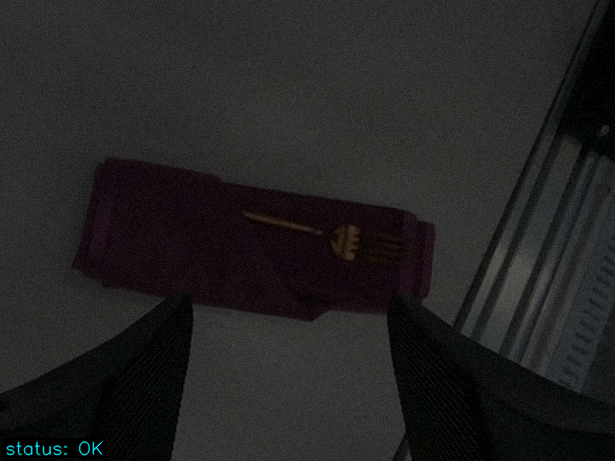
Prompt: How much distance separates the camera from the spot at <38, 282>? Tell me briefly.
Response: About 0.365 m.

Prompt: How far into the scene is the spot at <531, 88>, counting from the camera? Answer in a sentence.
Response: I'd estimate 0.494 m.

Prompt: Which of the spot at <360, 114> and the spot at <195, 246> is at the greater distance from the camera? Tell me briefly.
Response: The spot at <360, 114>, I'd say.

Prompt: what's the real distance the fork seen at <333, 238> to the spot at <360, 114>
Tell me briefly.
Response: About 0.108 m, straight-line.

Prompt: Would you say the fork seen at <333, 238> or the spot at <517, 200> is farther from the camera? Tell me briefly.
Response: The spot at <517, 200>, by depth.

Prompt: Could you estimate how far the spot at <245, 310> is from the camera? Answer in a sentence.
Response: That's 0.385 m.

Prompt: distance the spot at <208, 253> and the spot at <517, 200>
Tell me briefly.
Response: Somewhere around 0.274 m.

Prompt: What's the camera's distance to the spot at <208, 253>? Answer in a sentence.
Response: I'd say 0.374 m.

